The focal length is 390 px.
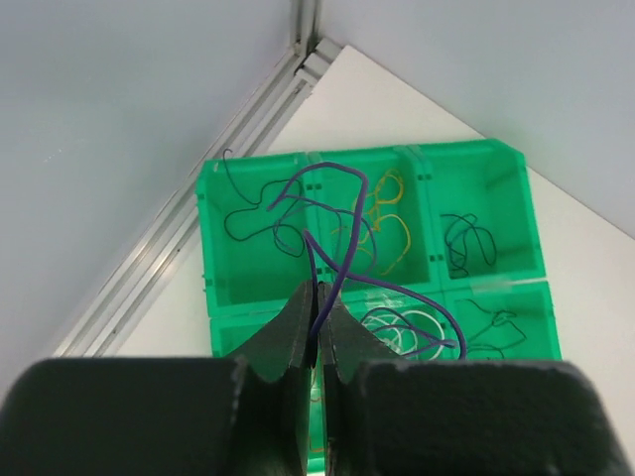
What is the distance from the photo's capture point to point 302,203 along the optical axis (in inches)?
18.85

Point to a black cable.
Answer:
(241, 239)

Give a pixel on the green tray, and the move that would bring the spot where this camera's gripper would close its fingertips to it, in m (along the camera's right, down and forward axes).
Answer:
(212, 253), offset (-0.107, -0.008, 0.248)

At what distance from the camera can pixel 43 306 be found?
0.399 m

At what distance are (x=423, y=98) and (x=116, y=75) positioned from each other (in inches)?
14.86

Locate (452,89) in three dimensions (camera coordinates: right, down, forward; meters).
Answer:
(0.166, -0.192, 0.482)

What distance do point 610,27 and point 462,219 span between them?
0.236 m

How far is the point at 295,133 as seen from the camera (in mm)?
500

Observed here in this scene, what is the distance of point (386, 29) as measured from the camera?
0.461 meters

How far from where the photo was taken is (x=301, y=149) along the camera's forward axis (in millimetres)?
498

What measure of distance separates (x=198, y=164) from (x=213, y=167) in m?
0.094

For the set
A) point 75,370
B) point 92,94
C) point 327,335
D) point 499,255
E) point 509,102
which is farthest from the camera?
point 499,255

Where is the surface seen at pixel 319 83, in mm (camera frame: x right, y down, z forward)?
(0, -212, 513)

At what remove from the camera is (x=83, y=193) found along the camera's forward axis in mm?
345

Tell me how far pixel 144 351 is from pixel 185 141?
0.250 m

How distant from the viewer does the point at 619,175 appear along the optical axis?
44.2 cm

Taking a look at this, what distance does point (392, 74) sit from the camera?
0.522 metres

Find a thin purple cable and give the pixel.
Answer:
(355, 230)

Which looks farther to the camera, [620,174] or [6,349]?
[620,174]

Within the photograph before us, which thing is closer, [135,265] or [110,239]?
[110,239]
